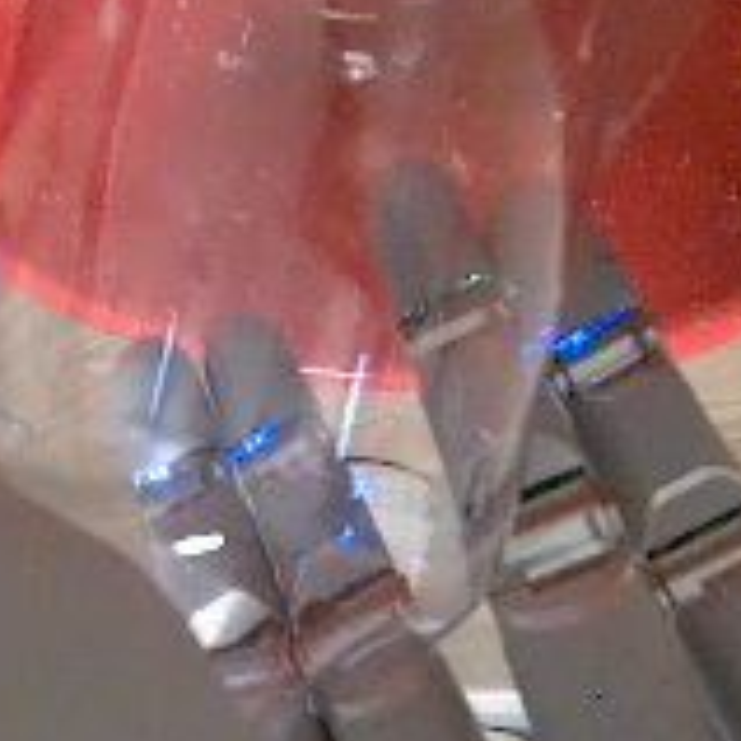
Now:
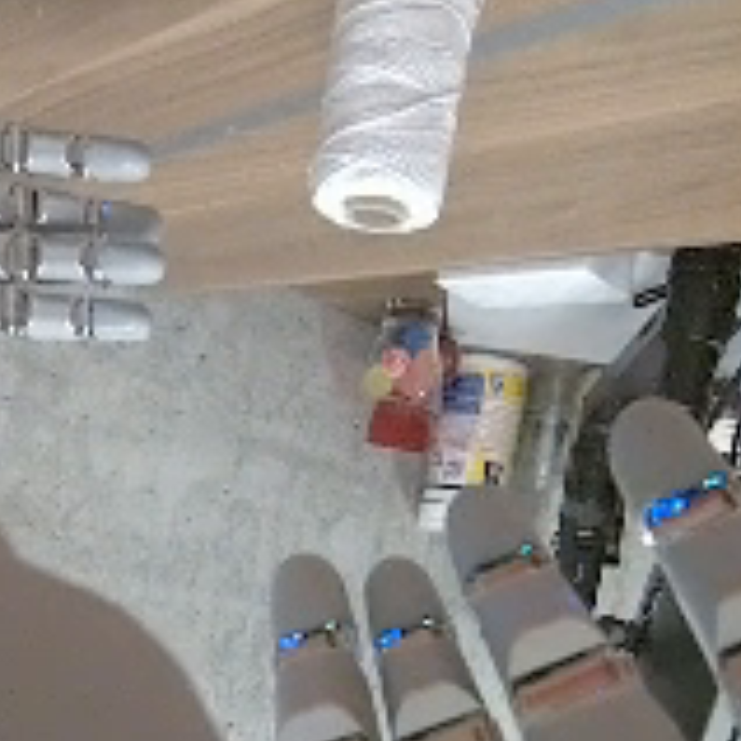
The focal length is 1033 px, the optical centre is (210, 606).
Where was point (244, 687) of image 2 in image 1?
out of view
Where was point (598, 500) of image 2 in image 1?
out of view
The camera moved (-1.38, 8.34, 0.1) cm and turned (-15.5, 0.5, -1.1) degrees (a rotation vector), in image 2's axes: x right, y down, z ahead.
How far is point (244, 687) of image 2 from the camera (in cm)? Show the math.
Match in image 1: out of view, so can't triangulate
Estimated depth: about 120.8 cm
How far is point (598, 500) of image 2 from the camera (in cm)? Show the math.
Match in image 1: out of view, so can't triangulate
Estimated depth: about 94.1 cm
